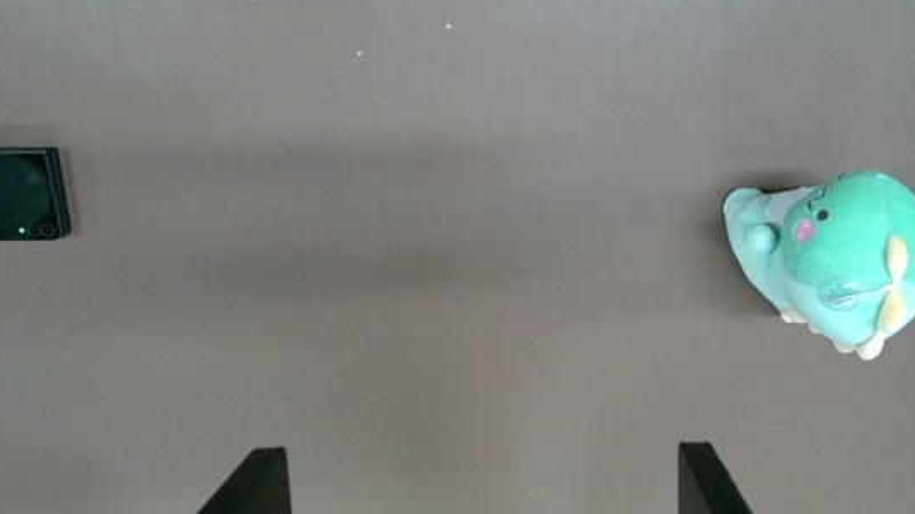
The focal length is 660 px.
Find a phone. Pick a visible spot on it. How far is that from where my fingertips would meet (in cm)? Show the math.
Where the fingertips would meet: pixel (484, 456), depth ≈ 16.4 cm
Phone: pixel (19, 193), depth ≈ 58.0 cm
Ahead = object depth - fingertip depth = 58.0 - 16.4 = 41.6 cm
Right of the fingertips ≈ -44.0 cm
Down from the fingertips ≈ -8.0 cm
Straight-line distance = √(ahead² + right² + down²) = √(41.6² + (-44.0)² + (-8.0)²) = 61.1 cm
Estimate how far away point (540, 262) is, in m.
0.62
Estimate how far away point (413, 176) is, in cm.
59.6
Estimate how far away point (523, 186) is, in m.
0.60
